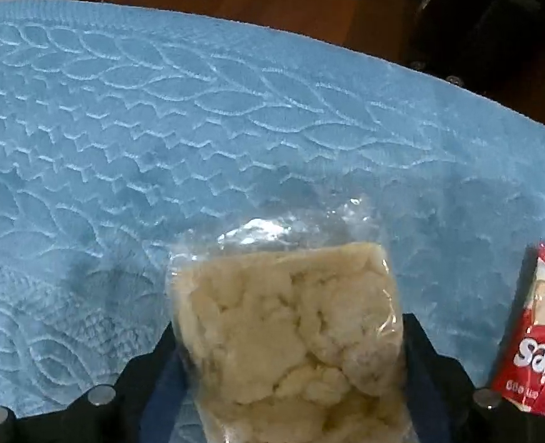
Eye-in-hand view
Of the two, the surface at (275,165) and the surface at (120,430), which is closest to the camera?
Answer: The surface at (120,430) is in front.
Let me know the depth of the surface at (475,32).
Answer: Somewhere near 68.1 centimeters.
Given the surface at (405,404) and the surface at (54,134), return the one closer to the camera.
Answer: It's the surface at (405,404).
